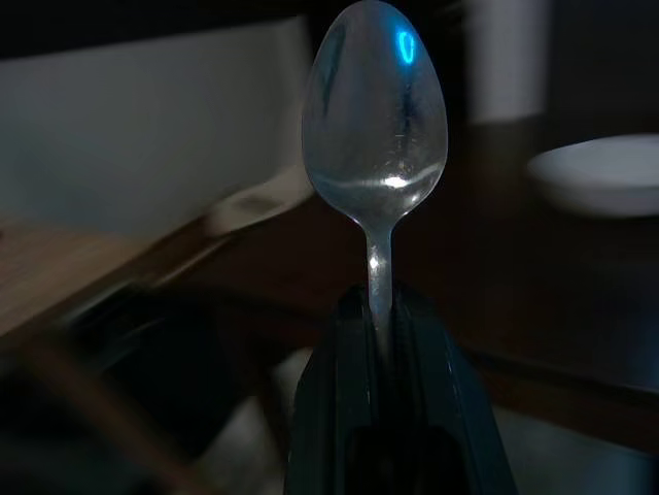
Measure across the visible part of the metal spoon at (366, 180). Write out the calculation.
Physical span ≈ 3.7 cm
Edges: (309, 180), (439, 180)
Span in pixels = 439 − 309 = 130 px
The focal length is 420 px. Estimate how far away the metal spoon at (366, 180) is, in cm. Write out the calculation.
Depth = focal length × physical span / span in pixels = 420 × 3.7 / 130 = 12.0 cm
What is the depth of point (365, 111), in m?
0.114
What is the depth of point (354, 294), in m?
0.099
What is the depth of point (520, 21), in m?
0.835
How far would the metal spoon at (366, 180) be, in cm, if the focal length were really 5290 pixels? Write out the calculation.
Depth = focal length × physical span / span in pixels = 5290 × 3.7 / 130 = 150.6 cm
